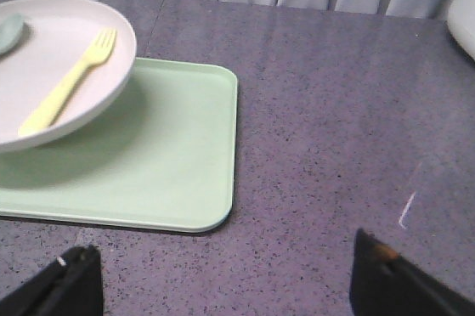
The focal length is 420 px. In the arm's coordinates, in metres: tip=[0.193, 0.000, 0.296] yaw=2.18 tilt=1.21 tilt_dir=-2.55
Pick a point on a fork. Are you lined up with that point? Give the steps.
Fork: at (96, 54)
Going straight down, the gripper lands: below the picture
Offset right in the picture ~ -0.127 m
Offset up in the picture ~ 0.341 m
Picture right, in the arm's axes = (cos(yaw), sin(yaw)) = (cos(2.18), sin(2.18)) = (-0.572, 0.820)
Picture up, in the arm's axes = (-sin(yaw), cos(yaw)) = (-0.820, -0.572)
Move = offset right * picture right + offset up * picture up = -0.127 * (-0.572, 0.820) + 0.341 * (-0.820, -0.572) = (-0.207, -0.299) m
New position = tip + move = (0.193, 0.000) + (-0.207, -0.299) = (-0.014, -0.299) m
Distance to move = sqrt((-0.207)**2 + (-0.299)**2) = 0.364 m
Lined up (within 0.02 m)? 0.364 >= 0.02, so no
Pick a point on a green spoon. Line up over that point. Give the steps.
Green spoon: at (8, 35)
Going straight down, the gripper lands: below the picture
Offset right in the picture ~ -0.224 m
Offset up in the picture ~ 0.364 m
Picture right, in the arm's axes = (cos(yaw), sin(yaw)) = (cos(2.18), sin(2.18)) = (-0.572, 0.820)
Picture up, in the arm's axes = (-sin(yaw), cos(yaw)) = (-0.820, -0.572)
Move = offset right * picture right + offset up * picture up = -0.224 * (-0.572, 0.820) + 0.364 * (-0.820, -0.572) = (-0.170, -0.392) m
New position = tip + move = (0.193, 0.000) + (-0.170, -0.392) = (0.023, -0.392) m
Distance to move = sqrt((-0.170)**2 + (-0.392)**2) = 0.427 m
Lined up already (within 0.02 m)? 0.427 >= 0.02, so no
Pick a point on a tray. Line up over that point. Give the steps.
Tray: at (149, 165)
Going straight down, the gripper lands: below the picture
Offset right in the picture ~ -0.064 m
Offset up in the picture ~ 0.237 m
Picture right, in the arm's axes = (cos(yaw), sin(yaw)) = (cos(2.18), sin(2.18)) = (-0.572, 0.820)
Picture up, in the arm's axes = (-sin(yaw), cos(yaw)) = (-0.820, -0.572)
Move = offset right * picture right + offset up * picture up = -0.064 * (-0.572, 0.820) + 0.237 * (-0.820, -0.572) = (-0.158, -0.188) m
New position = tip + move = (0.193, 0.000) + (-0.158, -0.188) = (0.035, -0.188) m
Distance to move = sqrt((-0.158)**2 + (-0.188)**2) = 0.246 m
Lined up already (within 0.02 m)? 0.246 >= 0.02, so no
